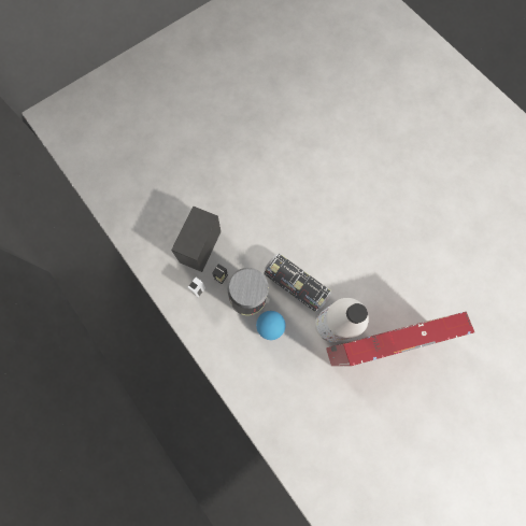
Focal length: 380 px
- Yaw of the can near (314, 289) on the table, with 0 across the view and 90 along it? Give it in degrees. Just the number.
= 37
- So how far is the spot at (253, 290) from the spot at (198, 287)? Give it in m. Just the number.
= 0.12
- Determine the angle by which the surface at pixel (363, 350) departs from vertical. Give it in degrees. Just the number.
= 90
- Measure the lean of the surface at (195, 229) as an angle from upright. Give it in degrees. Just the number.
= 90
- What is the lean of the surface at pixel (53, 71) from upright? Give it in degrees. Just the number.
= 0
